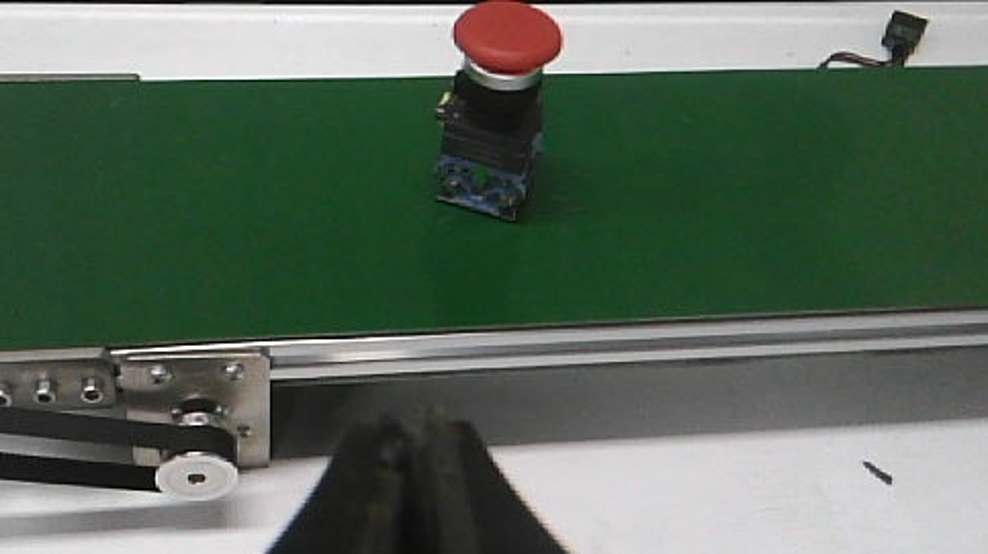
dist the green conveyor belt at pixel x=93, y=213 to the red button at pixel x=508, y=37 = 0.167 metres
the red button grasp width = 0.037 metres
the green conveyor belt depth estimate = 0.380 metres
